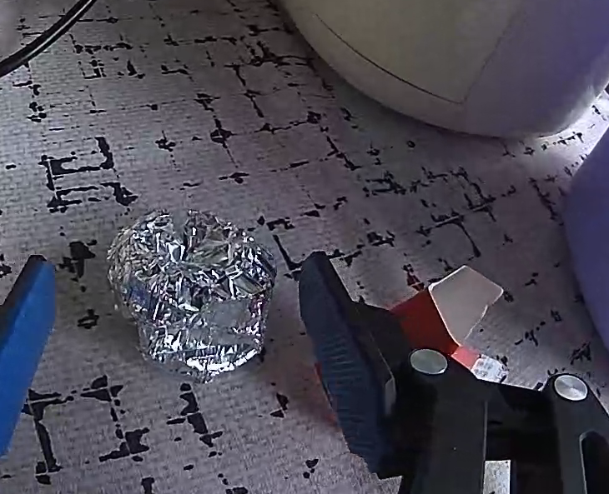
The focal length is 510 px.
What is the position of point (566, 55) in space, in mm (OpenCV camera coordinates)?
(125, -77, 202)

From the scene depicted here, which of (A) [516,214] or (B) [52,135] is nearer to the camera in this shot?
(B) [52,135]

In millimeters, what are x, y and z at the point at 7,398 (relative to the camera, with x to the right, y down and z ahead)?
(-49, 29, 77)

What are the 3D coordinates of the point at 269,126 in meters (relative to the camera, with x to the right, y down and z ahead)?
(-0.014, -0.049, 0.205)

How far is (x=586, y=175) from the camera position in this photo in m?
0.226

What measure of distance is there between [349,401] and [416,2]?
0.521 feet

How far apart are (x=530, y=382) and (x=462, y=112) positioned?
0.120 metres

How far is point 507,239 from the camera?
0.222m

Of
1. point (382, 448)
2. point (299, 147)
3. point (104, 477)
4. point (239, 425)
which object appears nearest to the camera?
point (382, 448)

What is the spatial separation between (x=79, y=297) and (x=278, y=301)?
0.061 m

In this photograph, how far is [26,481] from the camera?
10.8 cm

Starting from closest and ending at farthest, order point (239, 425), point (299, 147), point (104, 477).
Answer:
point (104, 477) < point (239, 425) < point (299, 147)

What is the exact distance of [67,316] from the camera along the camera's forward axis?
13.5 centimetres

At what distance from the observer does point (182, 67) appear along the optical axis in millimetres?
207

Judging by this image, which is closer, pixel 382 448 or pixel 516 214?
pixel 382 448

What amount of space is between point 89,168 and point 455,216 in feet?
0.492

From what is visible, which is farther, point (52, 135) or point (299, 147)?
point (299, 147)

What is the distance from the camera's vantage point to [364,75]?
21.6 cm

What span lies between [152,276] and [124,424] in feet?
0.141

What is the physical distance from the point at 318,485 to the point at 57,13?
0.724 feet

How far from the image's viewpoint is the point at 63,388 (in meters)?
0.124

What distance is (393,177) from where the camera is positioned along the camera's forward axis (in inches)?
8.51

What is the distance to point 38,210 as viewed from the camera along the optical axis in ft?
0.481
